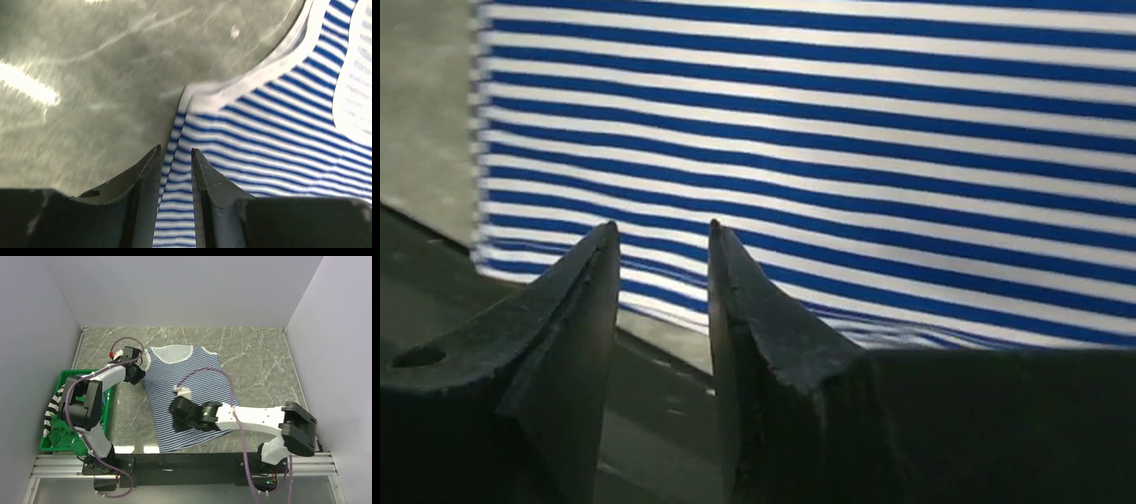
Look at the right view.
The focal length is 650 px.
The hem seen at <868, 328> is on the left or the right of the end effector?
right
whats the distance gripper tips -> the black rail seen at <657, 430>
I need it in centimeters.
15.2 cm
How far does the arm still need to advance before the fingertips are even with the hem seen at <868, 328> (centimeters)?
2.0 cm
